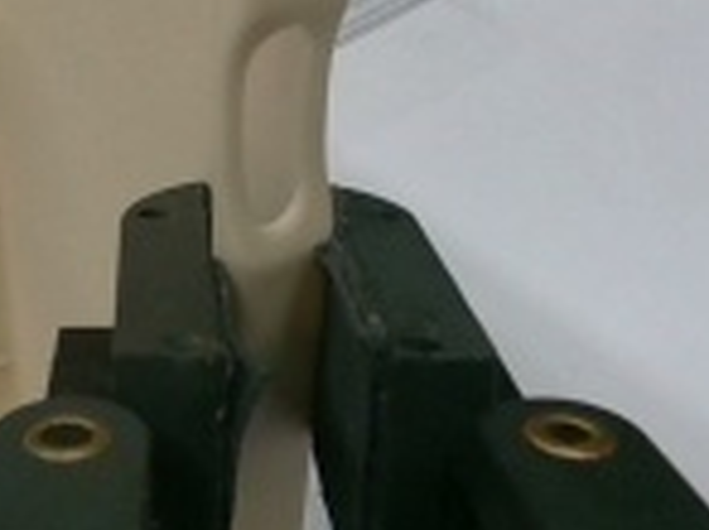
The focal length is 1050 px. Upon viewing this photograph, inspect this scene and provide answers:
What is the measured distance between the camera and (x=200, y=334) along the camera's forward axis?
0.237 ft

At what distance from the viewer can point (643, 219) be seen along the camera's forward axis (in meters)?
0.310

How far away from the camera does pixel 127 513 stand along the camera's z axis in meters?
0.060

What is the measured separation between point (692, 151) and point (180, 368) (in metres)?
0.281

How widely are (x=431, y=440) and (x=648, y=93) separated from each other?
29.3 cm

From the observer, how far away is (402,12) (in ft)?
1.293

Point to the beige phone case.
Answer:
(118, 40)

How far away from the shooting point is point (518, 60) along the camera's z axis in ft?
1.202

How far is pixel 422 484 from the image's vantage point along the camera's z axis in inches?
3.03

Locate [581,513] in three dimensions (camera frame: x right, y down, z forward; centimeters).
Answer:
(1.3, 1.4, 6.5)

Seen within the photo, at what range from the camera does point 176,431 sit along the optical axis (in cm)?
7.2

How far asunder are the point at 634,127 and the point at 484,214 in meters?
0.059

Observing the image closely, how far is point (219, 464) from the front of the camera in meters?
0.073

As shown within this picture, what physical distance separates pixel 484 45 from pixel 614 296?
4.75 inches

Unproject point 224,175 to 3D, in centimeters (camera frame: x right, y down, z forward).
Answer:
(-1.0, -0.7, 7.8)
